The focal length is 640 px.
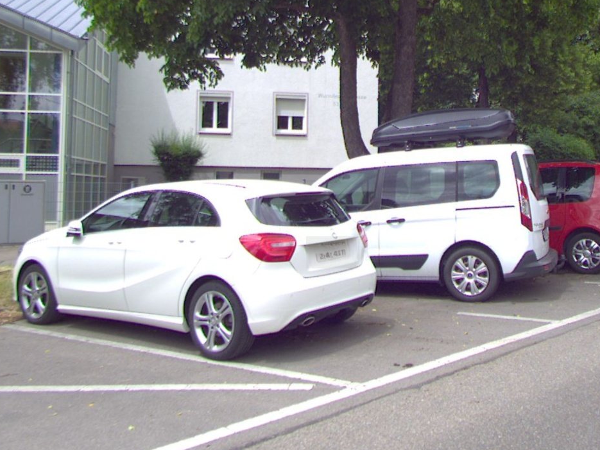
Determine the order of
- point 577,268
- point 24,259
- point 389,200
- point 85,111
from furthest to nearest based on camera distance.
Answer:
point 85,111
point 577,268
point 389,200
point 24,259

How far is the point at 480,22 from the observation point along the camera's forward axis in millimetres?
15791

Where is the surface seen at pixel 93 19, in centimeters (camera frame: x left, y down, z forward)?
(365, -350, 1125)

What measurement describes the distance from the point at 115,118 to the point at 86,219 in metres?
17.1

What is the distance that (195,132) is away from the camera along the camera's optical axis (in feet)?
75.4

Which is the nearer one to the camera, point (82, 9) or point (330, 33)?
point (82, 9)

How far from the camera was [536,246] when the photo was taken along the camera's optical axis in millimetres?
7163

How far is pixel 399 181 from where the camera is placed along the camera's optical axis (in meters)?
7.86

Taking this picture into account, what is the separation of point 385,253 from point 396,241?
0.60ft

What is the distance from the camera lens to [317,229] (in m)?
5.44

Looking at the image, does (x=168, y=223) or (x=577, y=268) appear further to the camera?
(x=577, y=268)

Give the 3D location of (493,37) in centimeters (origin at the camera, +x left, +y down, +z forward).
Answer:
(-468, -433, 1474)

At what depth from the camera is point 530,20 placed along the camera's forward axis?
1423 cm

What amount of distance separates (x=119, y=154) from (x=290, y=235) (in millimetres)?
18924

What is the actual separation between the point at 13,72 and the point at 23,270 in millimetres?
17693

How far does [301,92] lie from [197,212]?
59.2 ft

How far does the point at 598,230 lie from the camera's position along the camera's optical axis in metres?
9.13

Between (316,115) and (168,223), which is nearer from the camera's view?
(168,223)

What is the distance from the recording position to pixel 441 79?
84.9 ft

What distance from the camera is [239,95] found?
23068mm

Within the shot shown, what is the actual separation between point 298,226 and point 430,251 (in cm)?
272

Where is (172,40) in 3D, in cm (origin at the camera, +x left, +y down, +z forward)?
(223, -314, 1114)

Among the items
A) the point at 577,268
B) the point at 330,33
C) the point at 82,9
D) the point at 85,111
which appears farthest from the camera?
the point at 85,111
